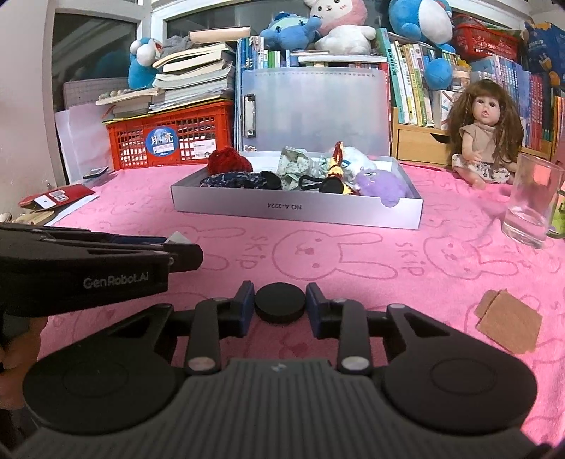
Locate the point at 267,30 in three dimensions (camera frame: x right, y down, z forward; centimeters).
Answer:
(-2.9, -47.1, 51.1)

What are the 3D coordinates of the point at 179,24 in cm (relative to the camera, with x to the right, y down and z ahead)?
(-35.6, -71.5, 68.6)

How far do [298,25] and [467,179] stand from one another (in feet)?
1.69

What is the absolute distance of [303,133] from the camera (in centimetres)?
55.0

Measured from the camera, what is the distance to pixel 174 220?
0.30 meters

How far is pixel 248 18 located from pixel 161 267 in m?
0.91

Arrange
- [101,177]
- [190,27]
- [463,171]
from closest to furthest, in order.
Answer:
[463,171] → [101,177] → [190,27]

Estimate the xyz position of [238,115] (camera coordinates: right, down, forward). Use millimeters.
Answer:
(-94, -254, 568)

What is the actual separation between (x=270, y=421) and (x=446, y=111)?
25.70 inches

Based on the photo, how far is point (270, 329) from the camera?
14.9cm

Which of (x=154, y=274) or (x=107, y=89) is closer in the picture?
(x=154, y=274)

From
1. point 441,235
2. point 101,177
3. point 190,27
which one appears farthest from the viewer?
point 190,27

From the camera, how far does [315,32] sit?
1.851 feet

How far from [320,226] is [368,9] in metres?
0.75

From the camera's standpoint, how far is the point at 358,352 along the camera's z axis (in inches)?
2.42

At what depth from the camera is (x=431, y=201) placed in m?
0.34

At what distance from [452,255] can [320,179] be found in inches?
7.76

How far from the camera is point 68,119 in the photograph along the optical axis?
46.1 cm

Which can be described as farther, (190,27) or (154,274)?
(190,27)

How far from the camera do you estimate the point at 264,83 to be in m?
0.52

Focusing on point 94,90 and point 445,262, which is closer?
point 445,262

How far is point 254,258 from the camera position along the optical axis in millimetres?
226
